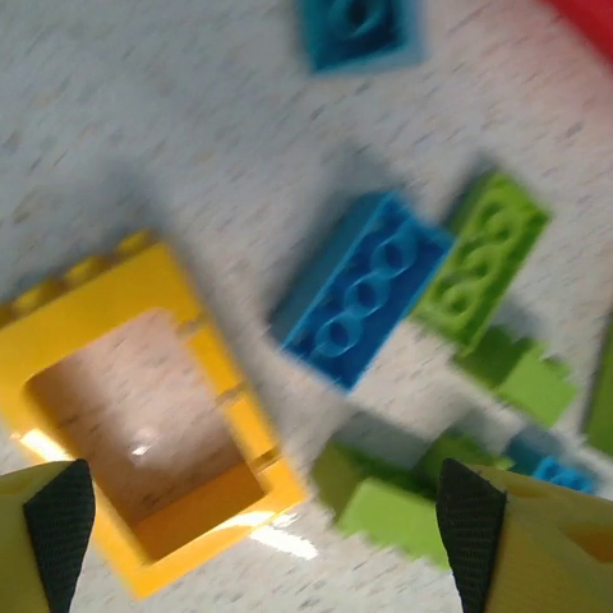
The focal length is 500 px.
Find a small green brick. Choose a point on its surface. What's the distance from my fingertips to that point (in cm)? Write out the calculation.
Where the fingertips would meet: at (265, 488), depth ≈ 9.3 cm
Small green brick: at (512, 369), depth ≈ 17.7 cm
Ahead = object depth - fingertip depth = 17.7 - 9.3 = 8.4 cm
Right of the fingertips ≈ 9.0 cm
Down from the fingertips ≈ -1.1 cm
Total distance = sqrt(ahead^2 + right^2 + down^2) = sqrt(8.4^2 + 9.0^2 + (-1.1)^2) = 12.4 cm
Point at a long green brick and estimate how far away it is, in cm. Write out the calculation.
Location: (498, 222)
Opposite edges: (435, 331), (520, 185)
Size in pixels = sqrt((520 - 435)^2 + (331 - 185)^2) = 169 px
Actual size ≈ 6.3 cm
Distance = focal length * actual size / size in pixels = 500 * 6.3 / 169 = 18.6 cm
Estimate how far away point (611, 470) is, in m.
0.24
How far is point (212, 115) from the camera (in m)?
0.16
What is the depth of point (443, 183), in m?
0.19
